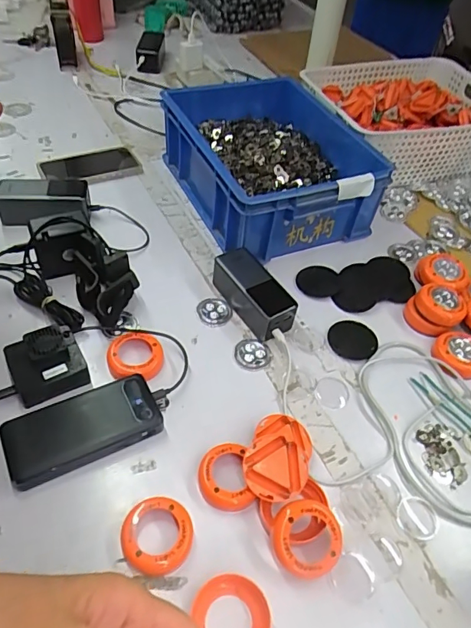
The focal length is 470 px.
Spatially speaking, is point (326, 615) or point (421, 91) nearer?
point (326, 615)

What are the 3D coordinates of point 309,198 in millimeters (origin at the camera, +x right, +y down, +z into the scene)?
(106, -165, 676)

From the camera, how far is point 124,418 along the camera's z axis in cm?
51.0

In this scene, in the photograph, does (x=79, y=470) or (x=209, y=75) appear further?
(x=209, y=75)

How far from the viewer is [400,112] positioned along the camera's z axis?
3.302 ft

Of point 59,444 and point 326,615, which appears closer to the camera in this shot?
point 326,615

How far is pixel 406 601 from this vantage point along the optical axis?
1.449 feet

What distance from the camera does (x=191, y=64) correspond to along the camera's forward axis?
1.178 metres

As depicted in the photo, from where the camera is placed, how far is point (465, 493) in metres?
0.519

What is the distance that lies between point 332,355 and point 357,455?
0.140 meters

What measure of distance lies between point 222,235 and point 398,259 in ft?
0.943

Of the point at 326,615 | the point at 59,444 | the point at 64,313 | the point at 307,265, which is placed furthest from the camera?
the point at 307,265

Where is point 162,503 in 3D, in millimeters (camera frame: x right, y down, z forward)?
(-71, 185, 463)

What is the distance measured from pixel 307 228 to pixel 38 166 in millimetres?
489

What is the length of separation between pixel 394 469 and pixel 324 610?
0.541 feet

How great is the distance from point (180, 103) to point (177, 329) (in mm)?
469

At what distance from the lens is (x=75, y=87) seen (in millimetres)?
1096

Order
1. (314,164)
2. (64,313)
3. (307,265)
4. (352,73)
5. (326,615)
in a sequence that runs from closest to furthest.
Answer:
(326,615) → (64,313) → (307,265) → (314,164) → (352,73)

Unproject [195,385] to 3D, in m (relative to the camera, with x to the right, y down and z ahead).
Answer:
(-0.050, 0.087, 0.582)

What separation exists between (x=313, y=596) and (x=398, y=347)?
333 millimetres

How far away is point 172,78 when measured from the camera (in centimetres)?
120.3

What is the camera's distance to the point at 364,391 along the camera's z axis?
591 mm

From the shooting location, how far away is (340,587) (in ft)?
1.442
